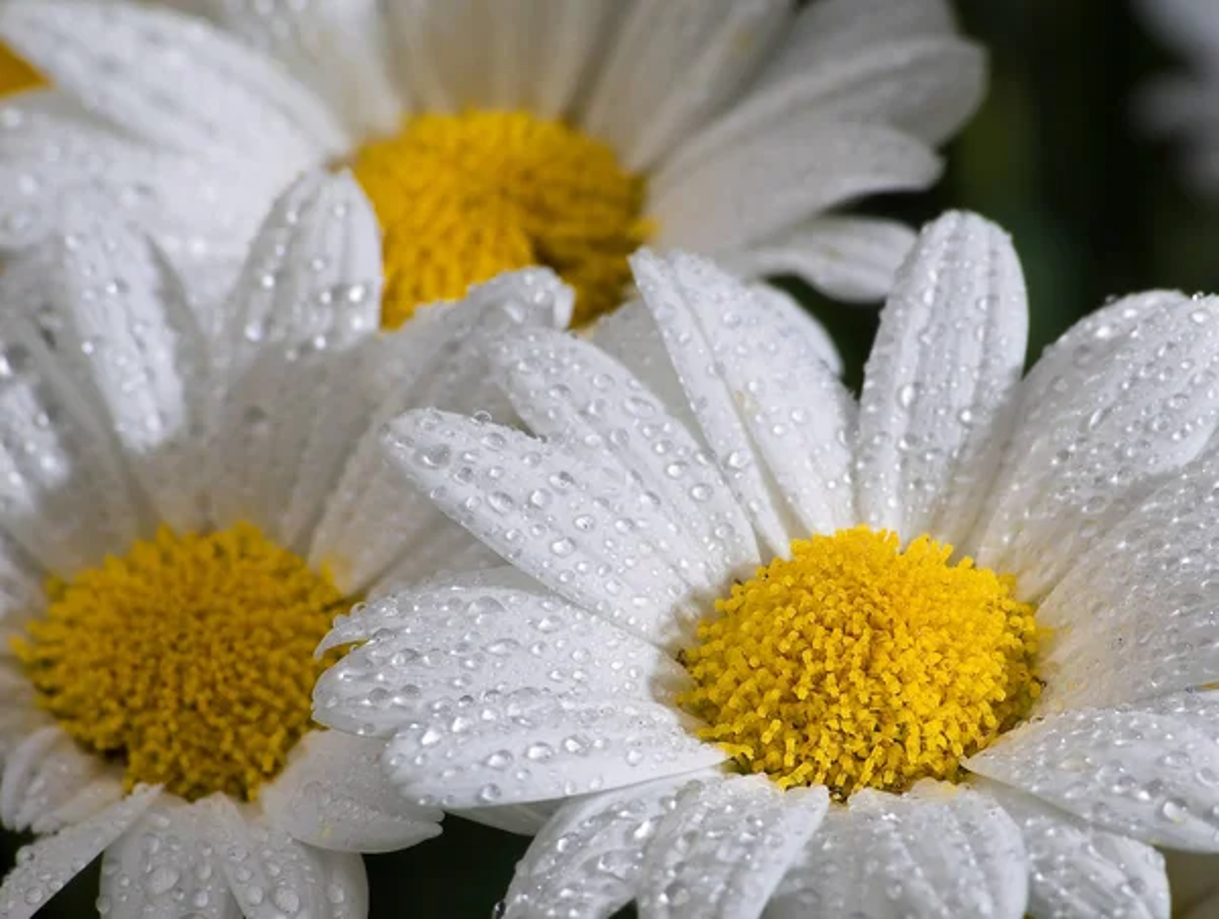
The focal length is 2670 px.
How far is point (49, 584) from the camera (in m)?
0.130
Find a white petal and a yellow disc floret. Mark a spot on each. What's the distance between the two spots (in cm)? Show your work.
White petal: pixel (480, 655), depth: about 10.7 cm
Yellow disc floret: pixel (862, 665), depth: about 11.4 cm
Offset in the image plane: about 1.6 cm
Depth offset = 11.4 - 10.7 = 0.7 cm
Total distance = sqrt(offset in the image plane^2 + depth offset^2) = sqrt(1.6^2 + 0.7^2) = 1.7 cm
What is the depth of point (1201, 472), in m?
0.113
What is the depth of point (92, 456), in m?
0.131
